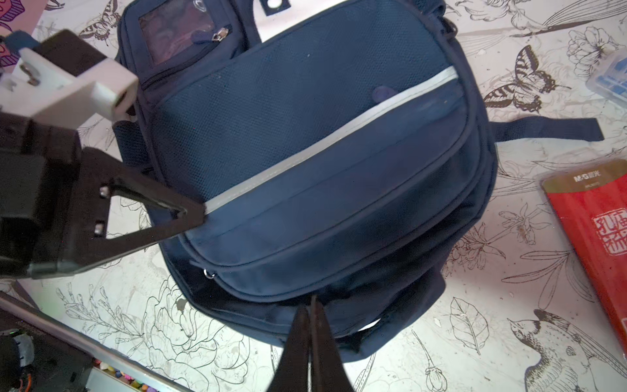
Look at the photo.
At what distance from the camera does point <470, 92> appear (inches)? 6.6 in
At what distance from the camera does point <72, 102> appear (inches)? 5.7 in
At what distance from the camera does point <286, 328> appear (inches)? 6.6 in
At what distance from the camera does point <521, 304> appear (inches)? 8.5 in
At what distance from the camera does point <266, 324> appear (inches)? 6.6 in
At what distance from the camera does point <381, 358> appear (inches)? 8.8 in
